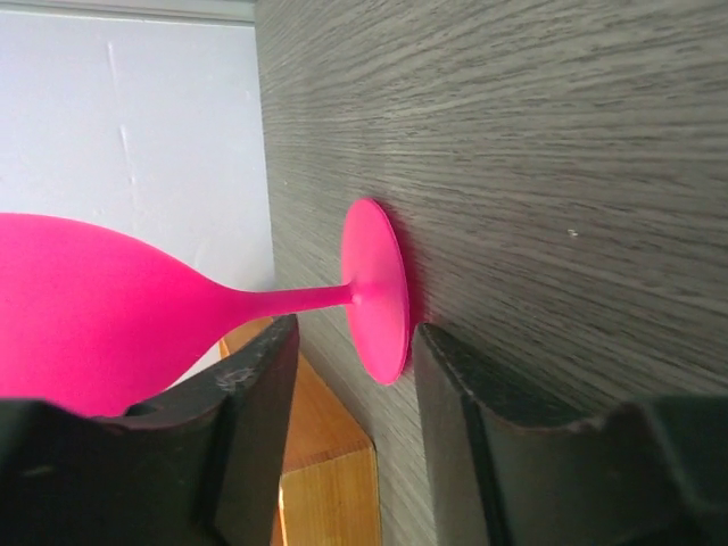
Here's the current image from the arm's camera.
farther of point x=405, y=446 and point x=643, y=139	Point x=405, y=446
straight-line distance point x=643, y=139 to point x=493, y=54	4.4 centimetres
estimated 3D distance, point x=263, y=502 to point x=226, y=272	34.1 centimetres
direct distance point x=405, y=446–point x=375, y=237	8.5 centimetres
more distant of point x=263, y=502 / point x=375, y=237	Point x=375, y=237
